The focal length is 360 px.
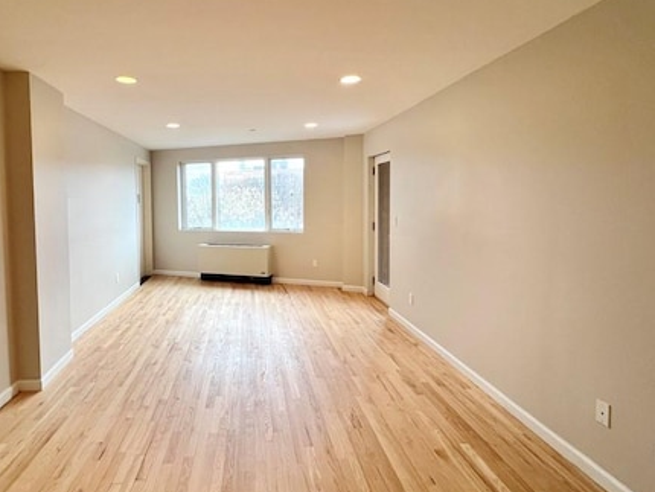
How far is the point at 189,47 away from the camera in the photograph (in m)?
2.01

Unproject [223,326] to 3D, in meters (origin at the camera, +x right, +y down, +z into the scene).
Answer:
(-1.24, 0.91, 4.05)

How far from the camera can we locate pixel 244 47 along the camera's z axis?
209 centimetres

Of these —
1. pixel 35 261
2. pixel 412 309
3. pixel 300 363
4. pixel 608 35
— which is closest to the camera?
pixel 608 35

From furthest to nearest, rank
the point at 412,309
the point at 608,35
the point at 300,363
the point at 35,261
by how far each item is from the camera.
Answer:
1. the point at 412,309
2. the point at 300,363
3. the point at 35,261
4. the point at 608,35

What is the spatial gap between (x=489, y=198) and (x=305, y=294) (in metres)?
3.36

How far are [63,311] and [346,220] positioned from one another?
4039mm

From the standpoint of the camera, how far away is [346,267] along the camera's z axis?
5914 millimetres

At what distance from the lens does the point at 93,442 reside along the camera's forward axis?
6.49 feet

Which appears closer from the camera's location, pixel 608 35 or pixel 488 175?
pixel 608 35

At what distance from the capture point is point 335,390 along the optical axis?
9.22 ft

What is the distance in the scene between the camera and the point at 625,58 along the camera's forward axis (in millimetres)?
1877

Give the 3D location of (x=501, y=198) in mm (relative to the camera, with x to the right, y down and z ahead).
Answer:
(1145, -343, 2714)

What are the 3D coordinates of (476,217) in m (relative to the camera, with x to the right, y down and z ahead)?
(1.08, -0.24, 3.00)

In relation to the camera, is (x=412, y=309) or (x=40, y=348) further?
(x=412, y=309)

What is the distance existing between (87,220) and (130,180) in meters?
1.58

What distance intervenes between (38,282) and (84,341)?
127 cm

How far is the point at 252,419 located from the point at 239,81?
2468mm

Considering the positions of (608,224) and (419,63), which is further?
(419,63)

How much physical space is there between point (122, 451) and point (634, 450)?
2.52 metres

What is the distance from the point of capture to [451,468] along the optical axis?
211 cm

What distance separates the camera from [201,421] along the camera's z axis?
2283 millimetres

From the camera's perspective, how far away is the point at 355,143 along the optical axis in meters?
5.62
